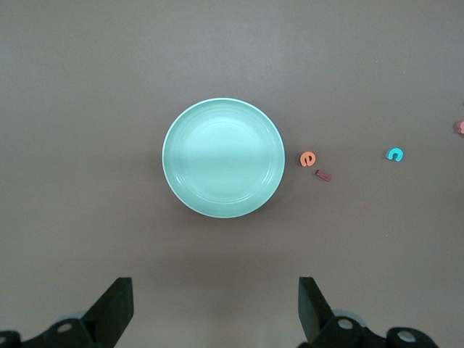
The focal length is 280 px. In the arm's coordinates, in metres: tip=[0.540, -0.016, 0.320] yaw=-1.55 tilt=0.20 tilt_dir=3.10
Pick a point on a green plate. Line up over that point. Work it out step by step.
Green plate: at (225, 155)
Spot straight below the gripper: (230, 159)
Error right in the picture ≈ -0.009 m
Error up in the picture ≈ 0.006 m
Picture right, in the arm's axes = (cos(yaw), sin(yaw)) = (cos(-1.55), sin(-1.55)) = (0.021, -1.000)
Picture up, in the arm's axes = (-sin(yaw), cos(yaw)) = (1.000, 0.021)
Move = error right × picture right + error up × picture up = -0.009 × (0.021, -1.000) + 0.006 × (1.000, 0.021) = (0.006, 0.009) m
Target = tip + move = (0.540, -0.016) + (0.006, 0.009) = (0.546, -0.007) m
Length of the move = √(0.006² + 0.009²) = 0.011 m
Lined up to begin with (within 0.02 m)? 0.011 < 0.02, so yes
